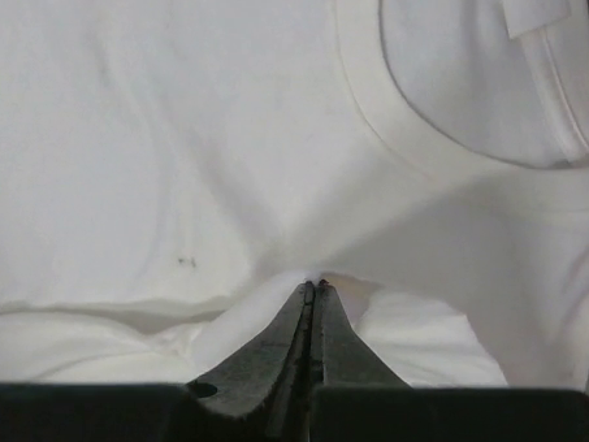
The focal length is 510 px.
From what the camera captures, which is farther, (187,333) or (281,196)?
(187,333)

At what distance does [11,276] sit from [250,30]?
271 mm

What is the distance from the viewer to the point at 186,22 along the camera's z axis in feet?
0.932

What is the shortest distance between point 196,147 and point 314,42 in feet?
0.308

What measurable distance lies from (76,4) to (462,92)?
0.224 m

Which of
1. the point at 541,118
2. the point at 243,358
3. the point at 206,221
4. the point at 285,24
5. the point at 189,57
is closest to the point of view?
the point at 243,358

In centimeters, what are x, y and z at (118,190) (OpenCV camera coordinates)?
(-11.2, -1.9, 33.8)

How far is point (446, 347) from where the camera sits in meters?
0.278

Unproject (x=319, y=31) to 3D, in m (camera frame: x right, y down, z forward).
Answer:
(0.013, -0.096, 0.260)

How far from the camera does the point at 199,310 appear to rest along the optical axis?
343mm

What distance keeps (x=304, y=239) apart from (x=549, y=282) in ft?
0.446

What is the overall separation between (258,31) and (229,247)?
128 millimetres

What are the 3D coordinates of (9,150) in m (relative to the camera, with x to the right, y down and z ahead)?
(-0.192, -0.048, 0.360)

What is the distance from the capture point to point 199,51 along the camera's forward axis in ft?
0.941

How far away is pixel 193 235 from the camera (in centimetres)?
32.9

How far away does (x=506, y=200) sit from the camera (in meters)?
0.251

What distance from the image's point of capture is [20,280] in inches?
15.73

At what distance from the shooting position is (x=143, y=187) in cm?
33.0

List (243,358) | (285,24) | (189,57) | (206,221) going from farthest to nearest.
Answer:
(206,221)
(189,57)
(285,24)
(243,358)

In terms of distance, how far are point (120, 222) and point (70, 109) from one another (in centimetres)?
7.7

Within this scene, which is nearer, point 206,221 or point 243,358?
point 243,358

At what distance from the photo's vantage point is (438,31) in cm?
23.9

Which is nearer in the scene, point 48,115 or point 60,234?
point 48,115
